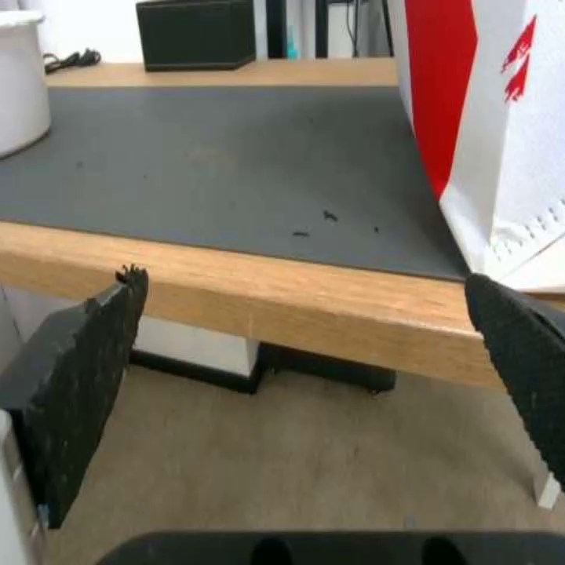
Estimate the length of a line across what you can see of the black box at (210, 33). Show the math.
Actual span: about 22.8 cm
Opposite edges: (140, 35), (253, 33)
Span in the image = sqrt((253 - 140)^2 + (35 - 33)^2) = 113 px
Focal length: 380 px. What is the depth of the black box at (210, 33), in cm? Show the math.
Distance = focal length * actual span / span in the image = 380 * 22.8 / 113 = 76.7 cm
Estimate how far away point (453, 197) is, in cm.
20.1
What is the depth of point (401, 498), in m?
1.083
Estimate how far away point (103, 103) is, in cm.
59.4
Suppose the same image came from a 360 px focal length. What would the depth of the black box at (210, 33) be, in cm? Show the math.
Distance = focal length * actual span / span in the image = 360 * 22.8 / 113 = 72.6 cm
